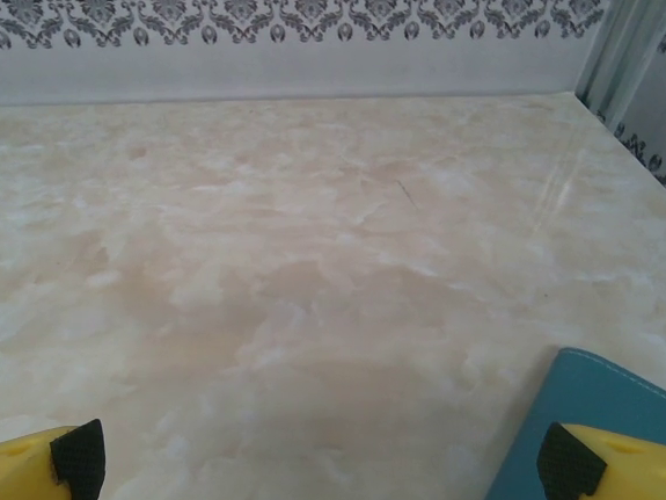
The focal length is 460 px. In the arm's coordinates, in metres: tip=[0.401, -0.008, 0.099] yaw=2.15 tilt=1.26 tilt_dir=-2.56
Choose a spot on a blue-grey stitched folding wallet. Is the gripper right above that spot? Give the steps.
Blue-grey stitched folding wallet: pixel (586, 390)
Going straight down, the gripper lands: below the image
Error right in the image ≈ 0.116 m
Error up in the image ≈ 0.064 m
Image right, in the arm's axes = (cos(yaw), sin(yaw)) = (cos(2.15), sin(2.15)) = (-0.547, 0.837)
Image up, in the arm's axes = (-sin(yaw), cos(yaw)) = (-0.837, -0.547)
Move = error right × image right + error up × image up = 0.116 × (-0.547, 0.837) + 0.064 × (-0.837, -0.547) = (-0.117, 0.062) m
Target = tip + move = (0.401, -0.008) + (-0.117, 0.062) = (0.284, 0.054) m
Distance to move = √((-0.117)² + 0.062²) = 0.132 m
Lined up (within 0.02 m)? 0.132 ≥ 0.02, so no
